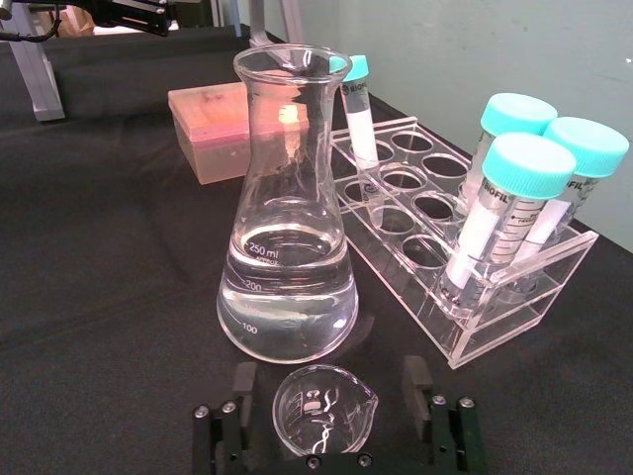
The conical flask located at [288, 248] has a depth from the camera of 0.184 metres.
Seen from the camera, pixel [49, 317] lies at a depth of 0.233 metres.
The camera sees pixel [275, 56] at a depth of 0.155 metres.
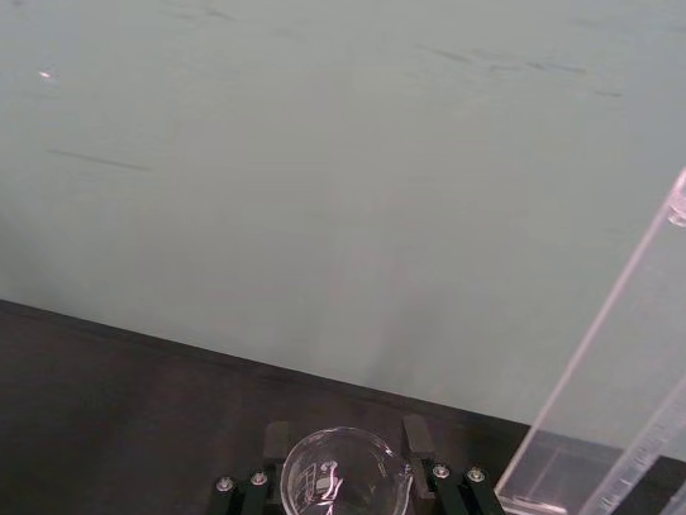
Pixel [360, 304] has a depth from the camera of 0.636 metres.
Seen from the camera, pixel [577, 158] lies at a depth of 0.488 metres.
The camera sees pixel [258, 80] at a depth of 0.494 metres.
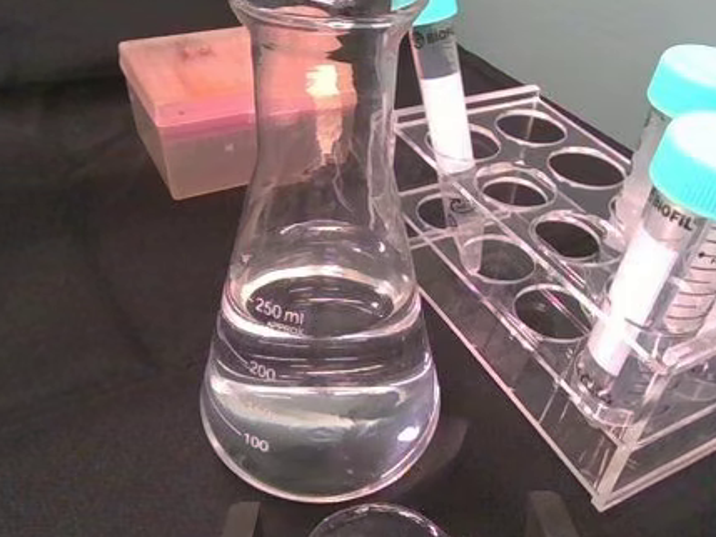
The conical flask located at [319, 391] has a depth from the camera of 0.191 metres.
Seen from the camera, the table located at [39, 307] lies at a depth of 0.280 metres.
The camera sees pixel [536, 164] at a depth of 0.260 metres.
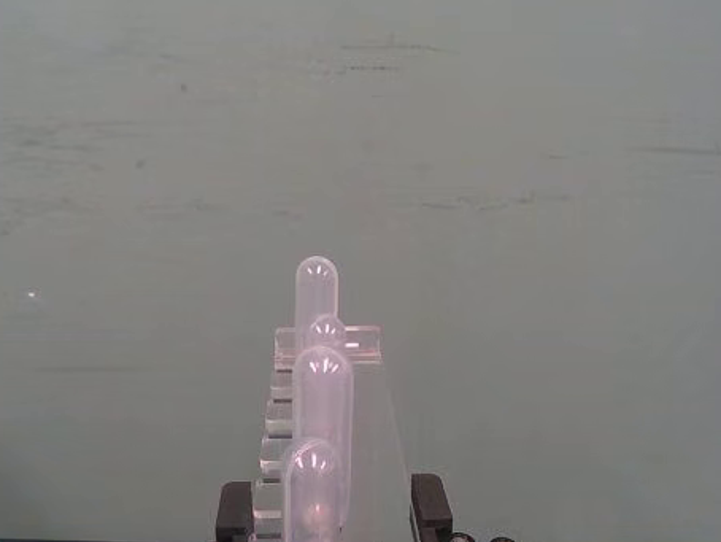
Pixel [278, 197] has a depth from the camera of 0.588 metres.
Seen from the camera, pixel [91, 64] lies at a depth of 0.536 metres.
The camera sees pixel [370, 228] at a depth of 0.603 metres.
